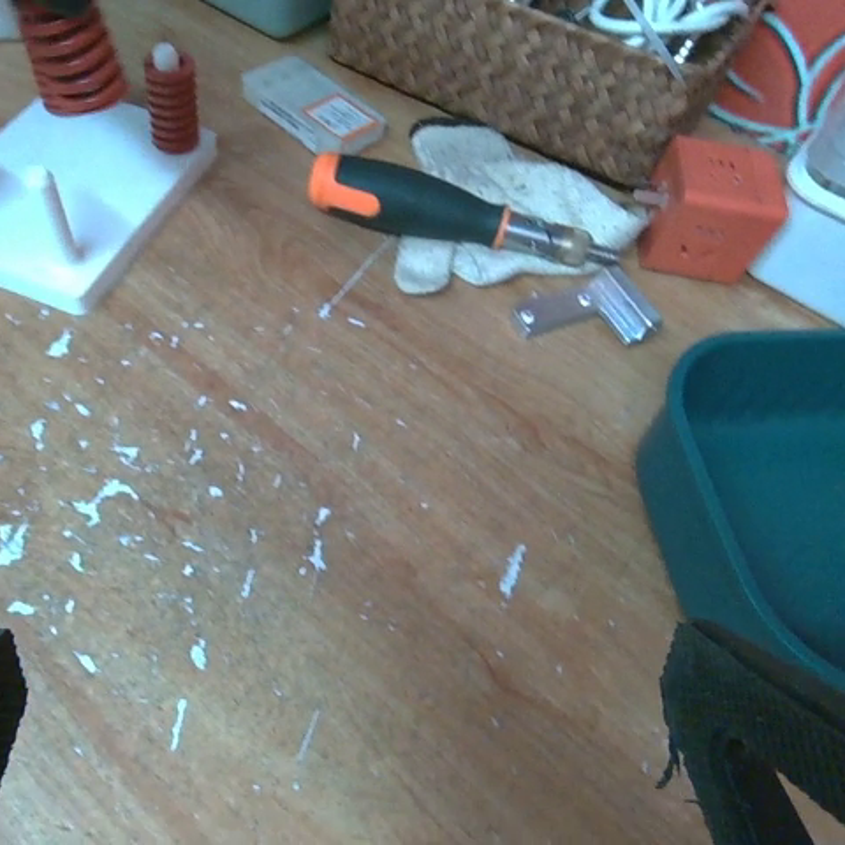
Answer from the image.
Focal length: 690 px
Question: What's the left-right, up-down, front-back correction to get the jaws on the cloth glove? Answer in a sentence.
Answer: The hand-frame displacement from the fingertips to the cloth glove is 8.3 centimetres right, 2.3 centimetres up and 41.7 centimetres forward.

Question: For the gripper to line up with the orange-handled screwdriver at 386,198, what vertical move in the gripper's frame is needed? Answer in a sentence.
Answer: To line the gripper up with the orange-handled screwdriver in its own frame, it must move 0.9 centimetres up.

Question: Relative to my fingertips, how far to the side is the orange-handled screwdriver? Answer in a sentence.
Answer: Taken left-right from the claw, the orange-handled screwdriver is located 2.2 centimetres right.

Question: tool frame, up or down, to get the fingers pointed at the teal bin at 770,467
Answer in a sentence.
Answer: In the gripper frame, the vertical direction toward the teal bin at 770,467 is down.

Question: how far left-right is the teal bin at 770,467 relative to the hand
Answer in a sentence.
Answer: The left-right offset of the teal bin at 770,467 with respect to the end effector is 22.0 centimetres right.

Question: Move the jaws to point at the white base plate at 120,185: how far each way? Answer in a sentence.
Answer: Aiming the tool tip at the white base plate at 120,185 without moving forward requires 13.6 centimetres left and 1.4 centimetres up.

